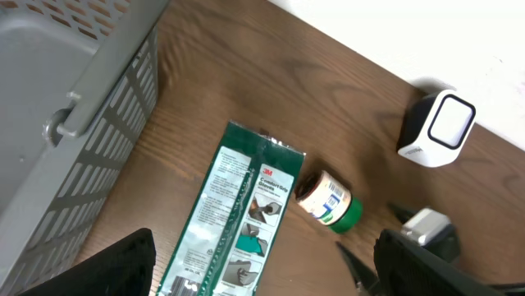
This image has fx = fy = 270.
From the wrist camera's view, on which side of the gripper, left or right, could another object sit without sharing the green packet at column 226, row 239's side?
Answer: right
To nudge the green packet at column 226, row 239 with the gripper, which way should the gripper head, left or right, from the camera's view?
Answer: left
